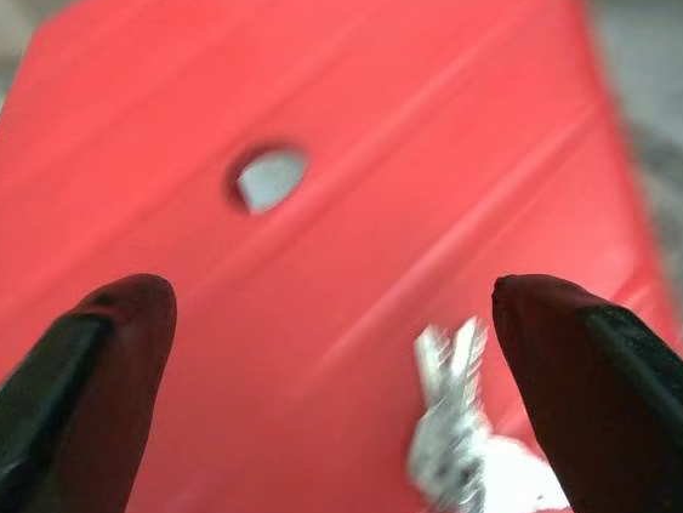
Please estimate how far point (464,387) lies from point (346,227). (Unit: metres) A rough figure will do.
About 0.06 m
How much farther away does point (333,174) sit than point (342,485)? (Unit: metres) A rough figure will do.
About 0.05 m
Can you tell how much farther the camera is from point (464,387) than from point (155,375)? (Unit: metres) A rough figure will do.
About 0.04 m
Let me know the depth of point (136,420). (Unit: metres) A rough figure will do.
About 0.08 m
